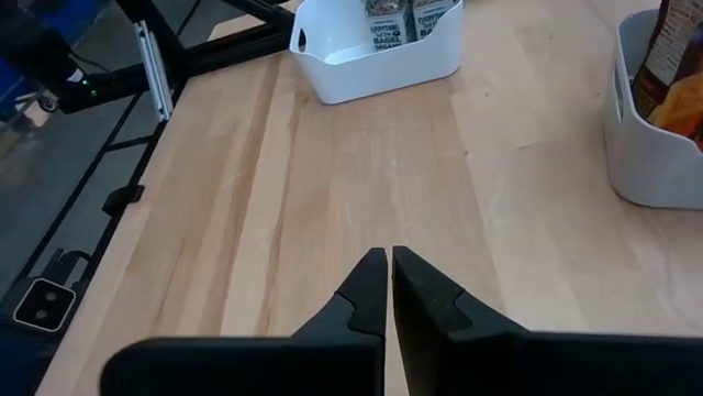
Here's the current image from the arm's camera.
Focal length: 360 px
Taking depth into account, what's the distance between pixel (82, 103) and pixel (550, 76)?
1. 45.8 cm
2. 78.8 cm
2
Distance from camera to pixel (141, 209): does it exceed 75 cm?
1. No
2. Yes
1
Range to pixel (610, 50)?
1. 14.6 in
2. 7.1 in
1
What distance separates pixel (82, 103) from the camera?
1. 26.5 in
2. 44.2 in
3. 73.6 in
1
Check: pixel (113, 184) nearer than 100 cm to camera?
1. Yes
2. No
2
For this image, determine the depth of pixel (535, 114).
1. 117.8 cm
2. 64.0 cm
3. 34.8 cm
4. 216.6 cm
3
